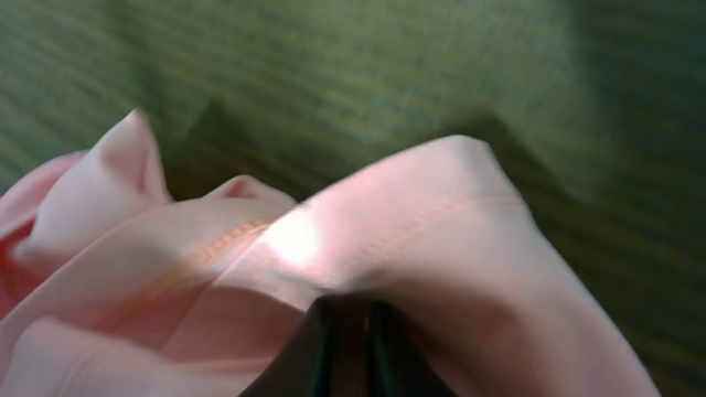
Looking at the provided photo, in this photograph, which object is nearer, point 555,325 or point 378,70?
point 555,325

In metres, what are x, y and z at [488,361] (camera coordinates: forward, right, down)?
(0.086, 0.033, 0.040)

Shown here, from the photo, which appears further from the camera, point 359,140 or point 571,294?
point 359,140

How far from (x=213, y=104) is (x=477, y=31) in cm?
8.2

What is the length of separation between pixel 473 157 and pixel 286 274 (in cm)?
5.7

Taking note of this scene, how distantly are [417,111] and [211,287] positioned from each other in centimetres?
7.5

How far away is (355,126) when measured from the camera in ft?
0.34

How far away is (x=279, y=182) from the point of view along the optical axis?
10.9 cm

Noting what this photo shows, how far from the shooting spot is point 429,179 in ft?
0.30

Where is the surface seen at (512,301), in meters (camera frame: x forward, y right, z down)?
(0.083, 0.038, 0.024)

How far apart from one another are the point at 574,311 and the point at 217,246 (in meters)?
0.09

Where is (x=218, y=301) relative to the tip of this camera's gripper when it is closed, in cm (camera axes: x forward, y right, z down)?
(0.5, -3.6, -0.6)

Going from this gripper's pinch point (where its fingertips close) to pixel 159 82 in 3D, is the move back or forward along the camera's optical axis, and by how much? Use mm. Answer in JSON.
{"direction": "forward", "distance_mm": 27}

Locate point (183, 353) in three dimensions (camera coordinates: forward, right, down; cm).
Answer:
(10.1, -4.7, 4.4)

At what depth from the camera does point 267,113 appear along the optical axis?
111mm

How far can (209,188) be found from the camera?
115 mm

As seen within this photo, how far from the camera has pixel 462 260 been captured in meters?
0.09

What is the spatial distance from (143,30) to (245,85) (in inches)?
1.86

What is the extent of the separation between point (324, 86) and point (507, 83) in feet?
0.17

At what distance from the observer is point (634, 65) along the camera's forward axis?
0.09 metres

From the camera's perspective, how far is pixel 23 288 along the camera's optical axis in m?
0.11

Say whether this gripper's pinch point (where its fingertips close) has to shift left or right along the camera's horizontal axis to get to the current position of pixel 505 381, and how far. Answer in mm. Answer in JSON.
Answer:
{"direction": "right", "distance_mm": 37}

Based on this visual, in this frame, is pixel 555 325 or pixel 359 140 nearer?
pixel 555 325

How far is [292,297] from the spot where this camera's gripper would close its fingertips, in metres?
0.02

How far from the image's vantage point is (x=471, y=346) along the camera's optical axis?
3.43 inches
